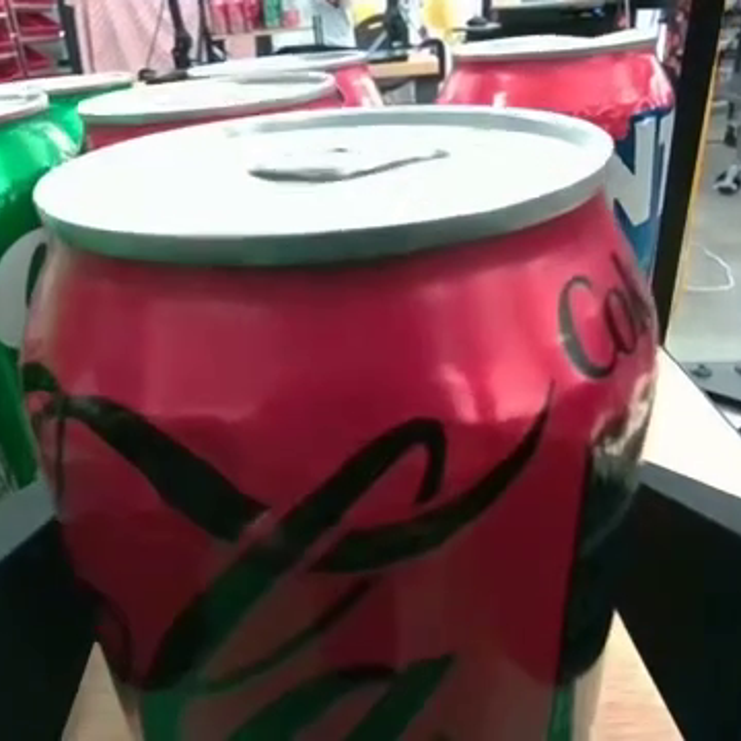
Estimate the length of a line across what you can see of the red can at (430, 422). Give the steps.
Actual span: about 6.1 cm
Opposite edges: (33, 422), (649, 422)
Apparent span = 649 - 33 = 616 px
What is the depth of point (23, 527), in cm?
7.6
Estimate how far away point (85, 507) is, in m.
0.065
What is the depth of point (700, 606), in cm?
8.0
